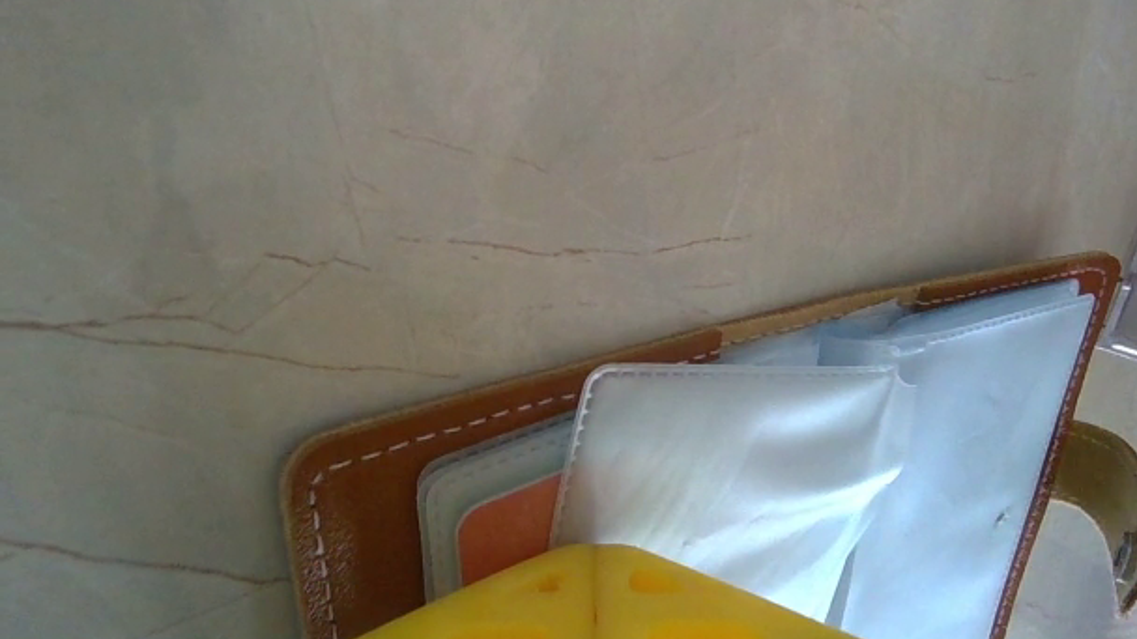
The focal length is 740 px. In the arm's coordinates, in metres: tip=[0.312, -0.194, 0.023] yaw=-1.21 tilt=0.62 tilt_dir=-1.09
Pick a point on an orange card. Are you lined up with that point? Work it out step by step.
Orange card: at (509, 533)
Going straight down, the gripper lands at: (553, 544)
Error right in the picture ≈ -0.011 m
Error up in the picture ≈ 0.013 m
Picture right, in the arm's axes = (cos(yaw), sin(yaw)) = (cos(-1.21), sin(-1.21)) = (0.353, -0.936)
Picture up, in the arm's axes = (-sin(yaw), cos(yaw)) = (0.936, 0.353)
Move = error right · picture right + error up · picture up = -0.011 · (0.353, -0.936) + 0.013 · (0.936, 0.353) = (0.008, 0.015) m
Goal = tip + move = (0.312, -0.194) + (0.008, 0.015) = (0.320, -0.179) m
Length of the move = √(0.008² + 0.015²) = 0.017 m
Lined up (within 0.02 m)? 0.017 < 0.02, so yes
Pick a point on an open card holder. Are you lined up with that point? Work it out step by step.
Open card holder: at (374, 501)
Going straight down, the gripper lands at: (553, 544)
Error right in the picture ≈ -0.025 m
Error up in the picture ≈ 0.021 m
Picture right, in the arm's axes = (cos(yaw), sin(yaw)) = (cos(-1.21), sin(-1.21)) = (0.353, -0.936)
Picture up, in the arm's axes = (-sin(yaw), cos(yaw)) = (0.936, 0.353)
Move = error right · picture right + error up · picture up = -0.025 · (0.353, -0.936) + 0.021 · (0.936, 0.353) = (0.011, 0.031) m
Goal = tip + move = (0.312, -0.194) + (0.011, 0.031) = (0.323, -0.163) m
Length of the move = √(0.011² + 0.031²) = 0.033 m
Lined up (within 0.02 m)? 0.033 ≥ 0.02, so no
